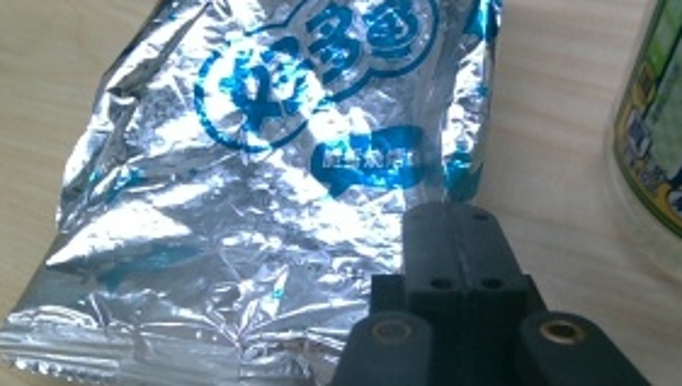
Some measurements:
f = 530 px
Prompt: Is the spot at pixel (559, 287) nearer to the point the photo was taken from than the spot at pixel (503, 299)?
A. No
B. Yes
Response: A

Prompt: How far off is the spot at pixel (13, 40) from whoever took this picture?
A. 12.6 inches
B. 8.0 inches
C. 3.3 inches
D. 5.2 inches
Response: B

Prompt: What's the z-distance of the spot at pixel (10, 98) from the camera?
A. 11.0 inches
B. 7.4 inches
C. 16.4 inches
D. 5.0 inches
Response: B

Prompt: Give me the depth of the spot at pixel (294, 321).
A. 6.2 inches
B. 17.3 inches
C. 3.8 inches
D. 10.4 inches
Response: C

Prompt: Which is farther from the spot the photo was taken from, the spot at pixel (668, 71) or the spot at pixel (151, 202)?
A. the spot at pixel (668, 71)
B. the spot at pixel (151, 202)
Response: B

